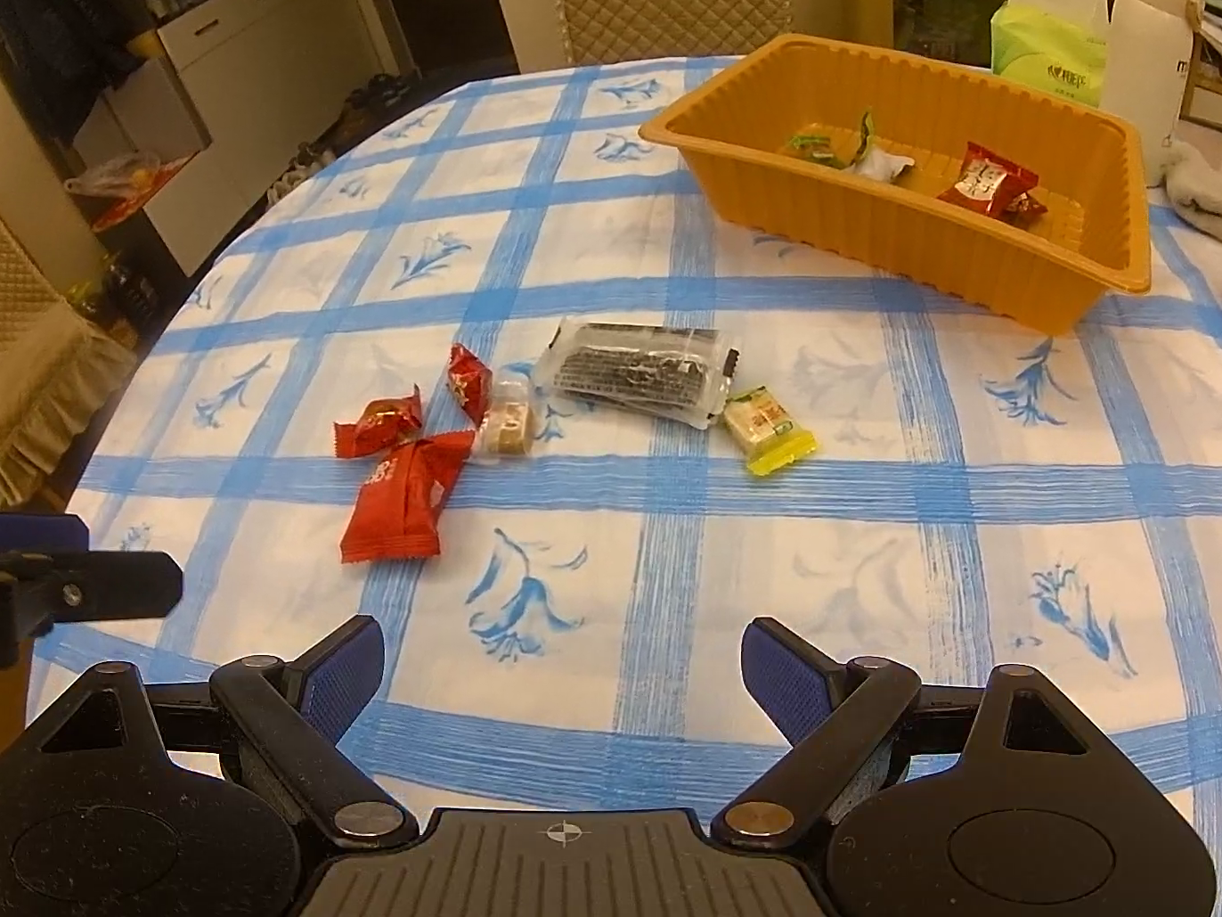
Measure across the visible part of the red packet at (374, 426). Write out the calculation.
Actual size ≈ 4.5 cm
Opposite edges: (335, 442), (421, 407)
Size in the image = √((421 − 335)² + (442 − 407)²) = 93 px
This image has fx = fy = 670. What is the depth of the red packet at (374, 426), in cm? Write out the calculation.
Depth = focal length × actual size / size in the image = 670 × 4.5 / 93 = 32.4 cm
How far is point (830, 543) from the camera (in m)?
0.24
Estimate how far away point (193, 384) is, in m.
0.40
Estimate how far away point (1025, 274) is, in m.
0.25
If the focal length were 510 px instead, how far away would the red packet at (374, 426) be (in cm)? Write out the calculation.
Depth = focal length × actual size / size in the image = 510 × 4.5 / 93 = 24.7 cm
